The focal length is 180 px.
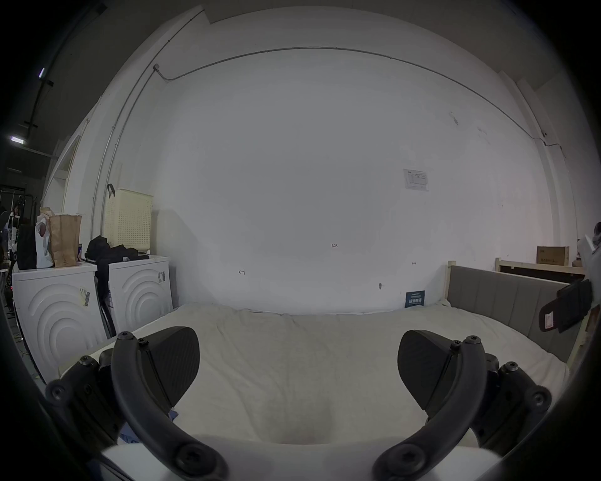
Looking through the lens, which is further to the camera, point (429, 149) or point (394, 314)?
point (429, 149)

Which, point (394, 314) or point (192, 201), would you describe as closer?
point (394, 314)

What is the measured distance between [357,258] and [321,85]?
1542 mm

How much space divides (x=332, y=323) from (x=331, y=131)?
1.351 meters

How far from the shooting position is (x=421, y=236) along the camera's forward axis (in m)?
1.149

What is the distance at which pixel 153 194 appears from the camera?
50.73 inches

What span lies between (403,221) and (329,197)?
0.572 meters

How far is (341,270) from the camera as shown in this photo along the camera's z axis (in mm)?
1179

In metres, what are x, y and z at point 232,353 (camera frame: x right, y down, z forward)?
(-0.282, 0.463, 0.607)

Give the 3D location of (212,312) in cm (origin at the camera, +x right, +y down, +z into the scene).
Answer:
(-57.0, 45.7, 100.7)

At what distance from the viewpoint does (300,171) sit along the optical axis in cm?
120.4

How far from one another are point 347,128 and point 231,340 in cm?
159.1

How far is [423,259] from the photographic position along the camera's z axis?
114.5cm

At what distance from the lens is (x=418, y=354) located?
2.46 inches

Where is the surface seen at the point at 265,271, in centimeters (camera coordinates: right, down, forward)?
(-24.4, 20.5, 120.8)

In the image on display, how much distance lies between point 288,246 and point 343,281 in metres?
0.444

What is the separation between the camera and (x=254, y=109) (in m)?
1.228

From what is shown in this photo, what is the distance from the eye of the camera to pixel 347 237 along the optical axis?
1.182m

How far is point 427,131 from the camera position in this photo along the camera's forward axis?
1146mm

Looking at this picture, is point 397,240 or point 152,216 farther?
point 152,216

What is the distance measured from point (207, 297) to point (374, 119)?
6.495 ft
